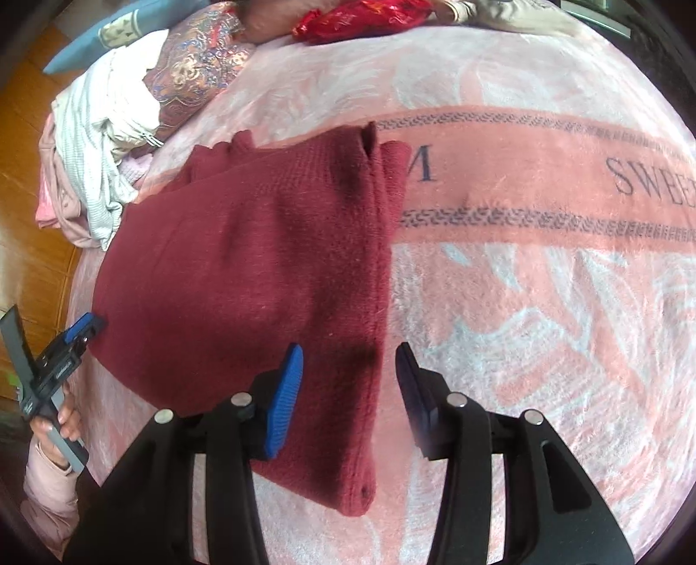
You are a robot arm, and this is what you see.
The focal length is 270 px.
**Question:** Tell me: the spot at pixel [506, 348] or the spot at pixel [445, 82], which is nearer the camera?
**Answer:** The spot at pixel [506, 348]

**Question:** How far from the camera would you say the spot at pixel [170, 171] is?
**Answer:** About 0.361 m

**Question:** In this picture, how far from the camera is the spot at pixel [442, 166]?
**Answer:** About 0.182 m

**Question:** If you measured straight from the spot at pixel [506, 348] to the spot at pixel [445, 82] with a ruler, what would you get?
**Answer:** About 0.267 m

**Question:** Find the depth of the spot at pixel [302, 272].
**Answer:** About 0.165 m

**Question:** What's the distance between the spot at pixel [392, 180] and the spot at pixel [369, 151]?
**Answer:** About 0.026 m

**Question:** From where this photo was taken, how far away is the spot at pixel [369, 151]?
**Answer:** About 0.165 m

